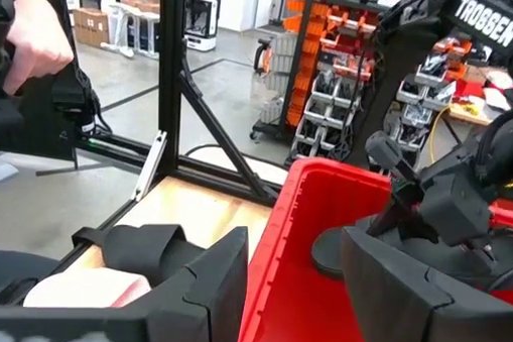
- the bin at <299, 328> horizontal side vs hand: Right
- the bin at <299, 328> offset from fingertips along pointing direction: 10.3 inches
- in-hand camera vertical offset from the gripper axis to the bin at <299, 328>: Down 11.7 inches
